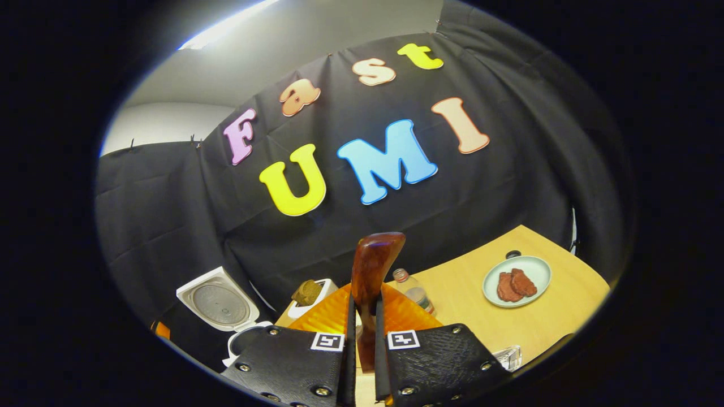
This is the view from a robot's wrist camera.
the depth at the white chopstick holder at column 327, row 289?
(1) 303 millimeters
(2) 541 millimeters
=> (2) 541 millimeters
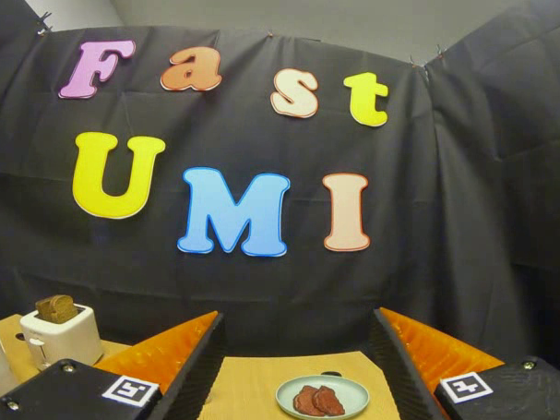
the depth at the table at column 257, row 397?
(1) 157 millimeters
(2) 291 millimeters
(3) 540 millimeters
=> (3) 540 millimeters
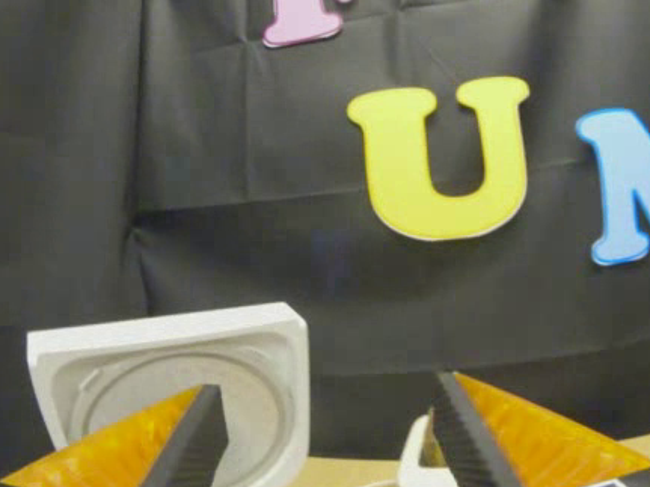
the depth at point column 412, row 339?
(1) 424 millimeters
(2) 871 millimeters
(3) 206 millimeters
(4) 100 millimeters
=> (2) 871 millimeters
